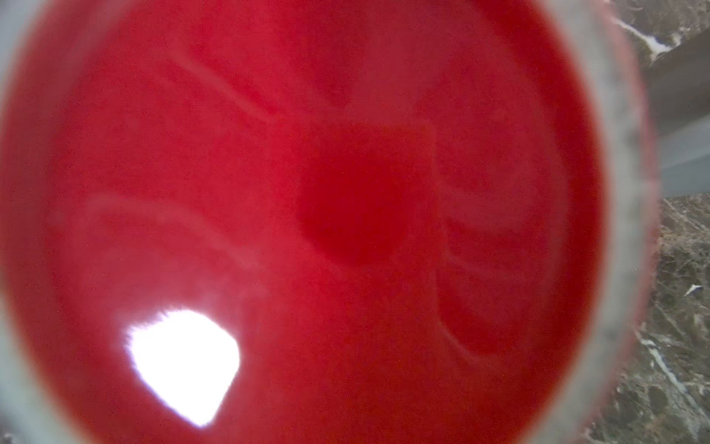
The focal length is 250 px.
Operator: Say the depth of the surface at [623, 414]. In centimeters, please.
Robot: 17.1
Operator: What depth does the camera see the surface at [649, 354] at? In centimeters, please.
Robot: 18.0
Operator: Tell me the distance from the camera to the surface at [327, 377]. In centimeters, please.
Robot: 8.5
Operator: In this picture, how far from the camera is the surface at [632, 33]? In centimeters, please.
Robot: 21.8
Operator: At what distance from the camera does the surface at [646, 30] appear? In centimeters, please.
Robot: 22.0
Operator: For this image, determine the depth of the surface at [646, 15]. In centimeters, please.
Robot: 22.2
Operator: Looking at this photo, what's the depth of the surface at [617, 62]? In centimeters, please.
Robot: 21.1
